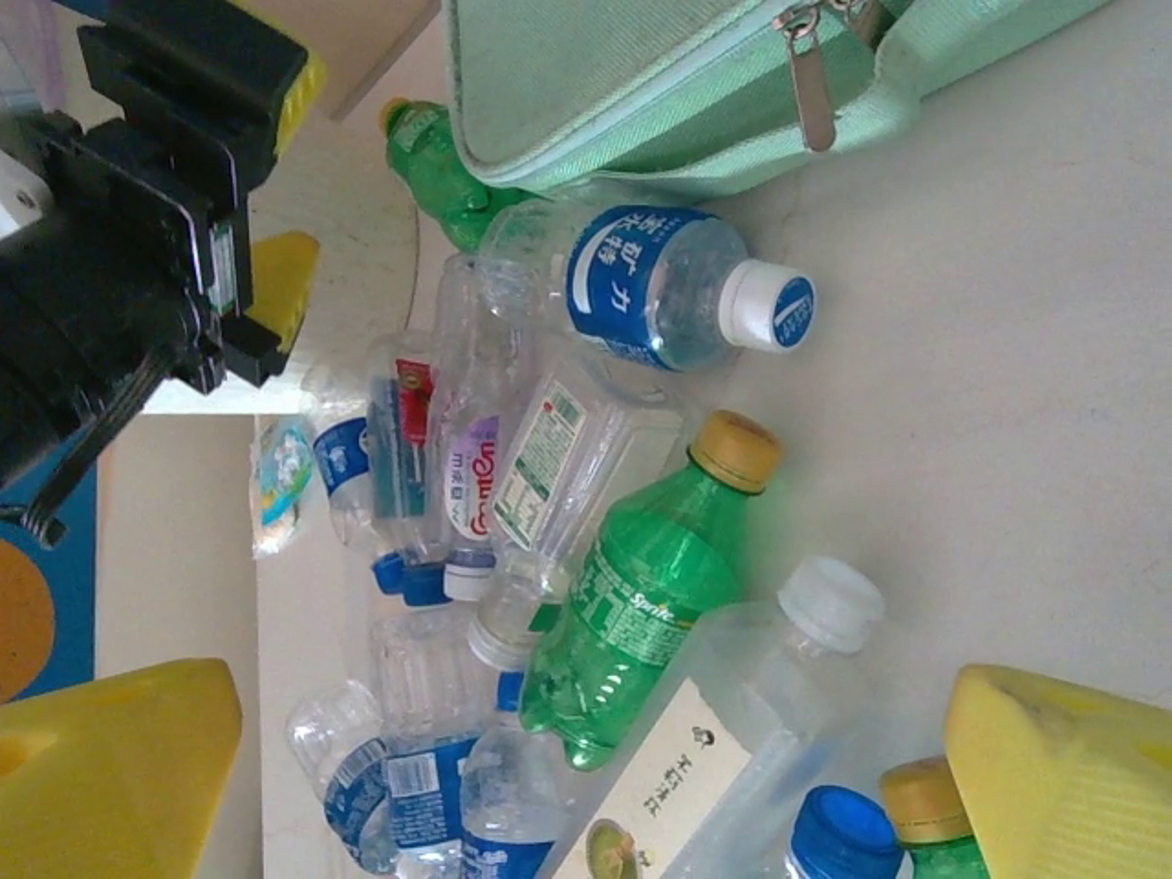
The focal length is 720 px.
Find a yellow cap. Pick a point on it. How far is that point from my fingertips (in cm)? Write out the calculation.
Where the fingertips would meet: pixel (593, 697), depth ≈ 9.4 cm
Yellow cap: pixel (738, 453), depth ≈ 25.2 cm
Forward = object depth - fingertip depth = 25.2 - 9.4 = 15.8 cm
Right of the fingertips ≈ 5.3 cm
Down from the fingertips ≈ -2.9 cm
Total distance = √(forward² + right² + down²) = √(15.8² + 5.3² + (-2.9)²) = 16.9 cm
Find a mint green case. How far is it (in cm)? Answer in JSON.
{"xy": [665, 99], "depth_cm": 23.2}
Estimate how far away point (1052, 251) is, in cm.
22.0
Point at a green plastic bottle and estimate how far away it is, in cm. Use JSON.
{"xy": [665, 563], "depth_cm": 26.0}
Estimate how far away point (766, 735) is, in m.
0.223
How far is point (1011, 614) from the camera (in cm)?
22.4
